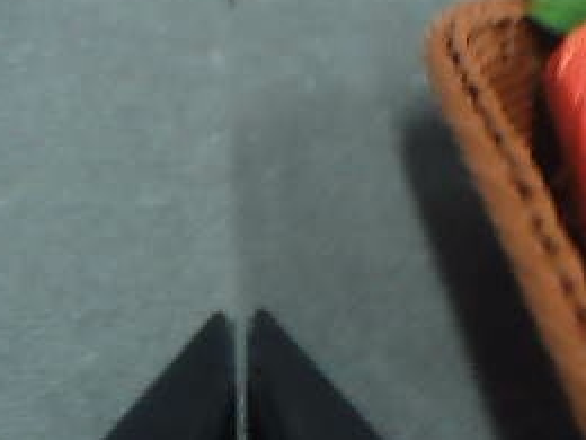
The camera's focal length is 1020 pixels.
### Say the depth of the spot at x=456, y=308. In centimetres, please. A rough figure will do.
About 32 centimetres.

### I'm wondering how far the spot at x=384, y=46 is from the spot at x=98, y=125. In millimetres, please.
About 134 millimetres.

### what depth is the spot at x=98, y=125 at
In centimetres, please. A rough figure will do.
About 39 centimetres.

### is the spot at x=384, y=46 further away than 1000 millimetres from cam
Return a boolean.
False

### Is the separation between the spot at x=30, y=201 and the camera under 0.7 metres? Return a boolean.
True

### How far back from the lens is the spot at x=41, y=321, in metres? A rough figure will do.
About 0.31 metres.

